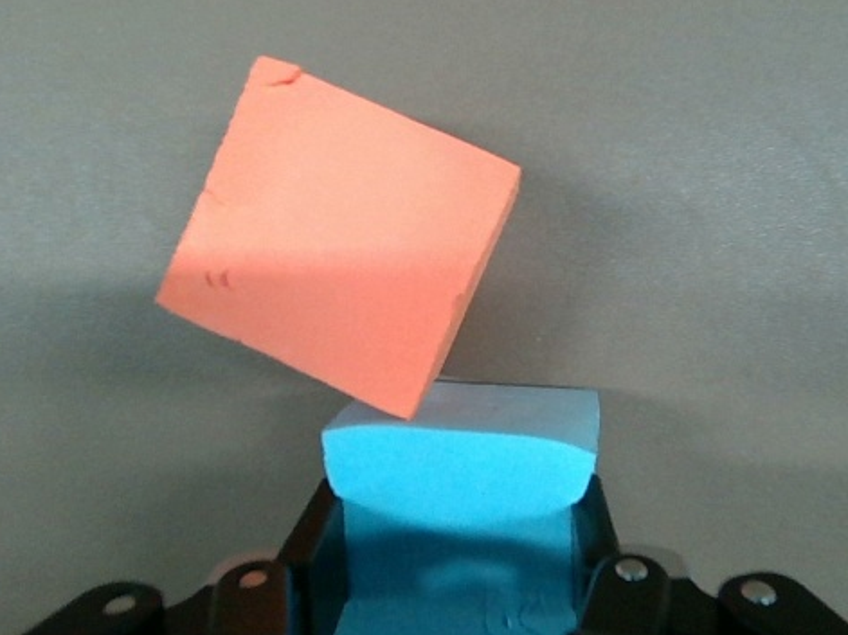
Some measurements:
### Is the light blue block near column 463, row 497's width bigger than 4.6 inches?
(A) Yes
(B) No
B

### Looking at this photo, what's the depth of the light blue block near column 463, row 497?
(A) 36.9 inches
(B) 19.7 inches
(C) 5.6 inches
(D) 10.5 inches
C

